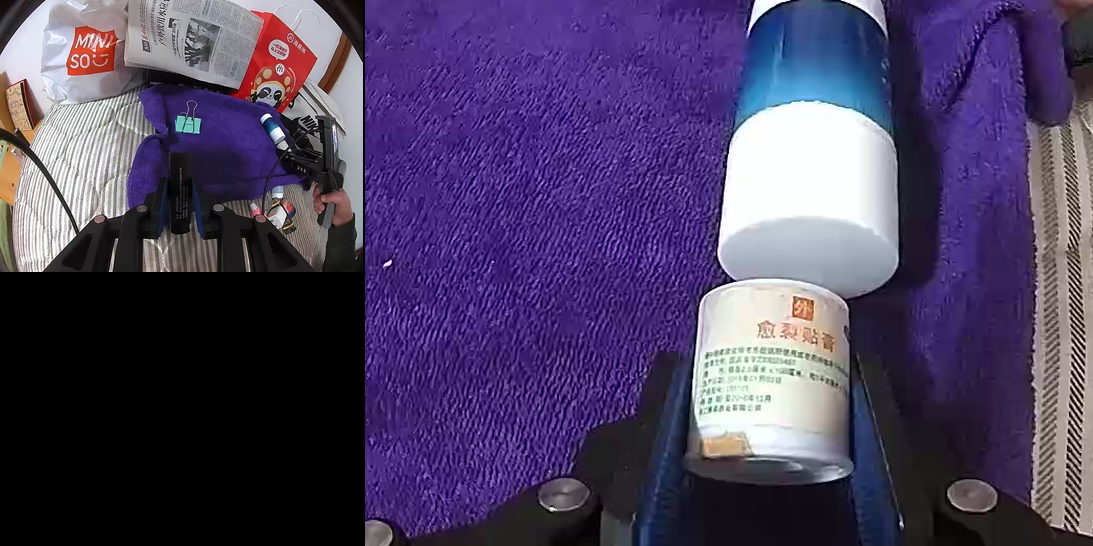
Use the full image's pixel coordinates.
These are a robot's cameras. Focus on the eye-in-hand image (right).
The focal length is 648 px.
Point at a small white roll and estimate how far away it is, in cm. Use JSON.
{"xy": [769, 379], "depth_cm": 10.2}
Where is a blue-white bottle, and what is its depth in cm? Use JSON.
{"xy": [814, 138], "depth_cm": 12.2}
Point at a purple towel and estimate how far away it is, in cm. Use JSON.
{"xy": [418, 211], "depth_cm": 14.3}
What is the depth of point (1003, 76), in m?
0.142
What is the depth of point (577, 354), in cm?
12.9
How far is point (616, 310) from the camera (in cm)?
13.5
